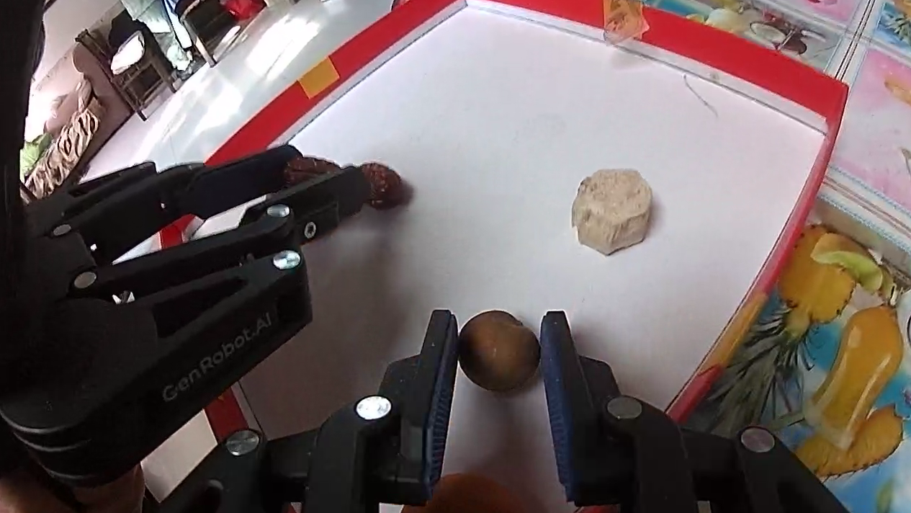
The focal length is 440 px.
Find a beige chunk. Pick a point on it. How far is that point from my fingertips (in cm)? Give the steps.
Where the fingertips would meet: at (501, 330), depth ≈ 12.9 cm
Beige chunk: at (611, 212), depth ≈ 14.0 cm
Forward = object depth - fingertip depth = 14.0 - 12.9 = 1.1 cm
Right of the fingertips ≈ 3.6 cm
Down from the fingertips ≈ -3.5 cm
Straight-line distance = √(forward² + right² + down²) = √(1.1² + 3.6² + (-3.5)²) = 5.1 cm
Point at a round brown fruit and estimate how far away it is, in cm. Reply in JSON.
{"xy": [500, 356], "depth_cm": 12.0}
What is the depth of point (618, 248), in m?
0.147
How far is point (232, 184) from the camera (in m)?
0.148
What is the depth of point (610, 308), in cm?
14.0
